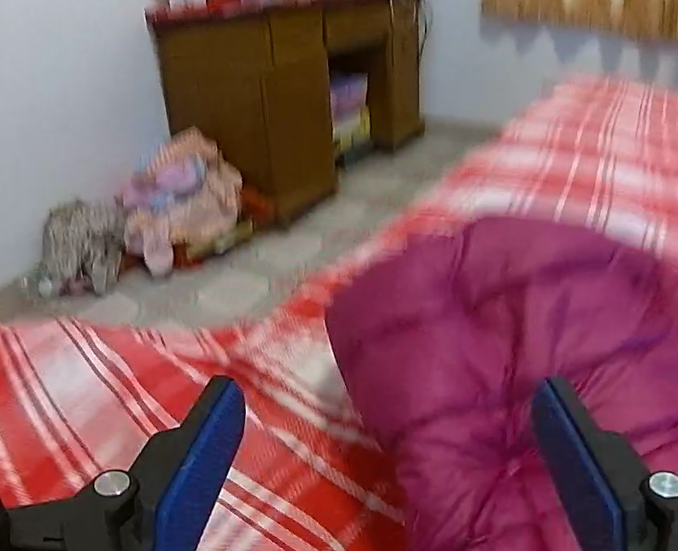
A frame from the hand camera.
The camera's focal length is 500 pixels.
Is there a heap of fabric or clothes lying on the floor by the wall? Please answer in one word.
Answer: Yes
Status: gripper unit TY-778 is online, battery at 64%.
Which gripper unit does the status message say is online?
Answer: Unit TY-778
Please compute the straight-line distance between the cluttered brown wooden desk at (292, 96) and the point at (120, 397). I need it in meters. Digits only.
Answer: 1.46
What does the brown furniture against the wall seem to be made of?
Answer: It seems to be made of wood.
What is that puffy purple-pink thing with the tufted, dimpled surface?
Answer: It looks like a padded cushion.
